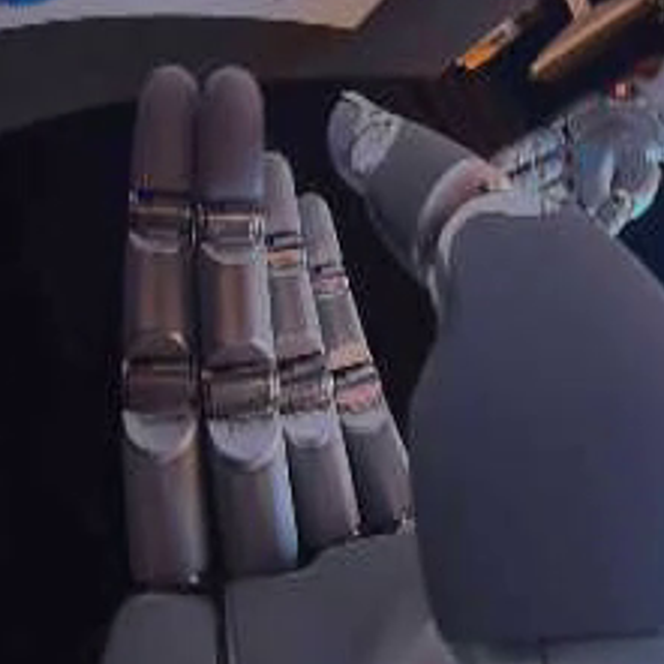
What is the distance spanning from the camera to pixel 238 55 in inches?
12.84

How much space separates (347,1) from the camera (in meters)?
0.327

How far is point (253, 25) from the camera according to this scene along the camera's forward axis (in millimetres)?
296

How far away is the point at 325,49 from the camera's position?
0.403 metres
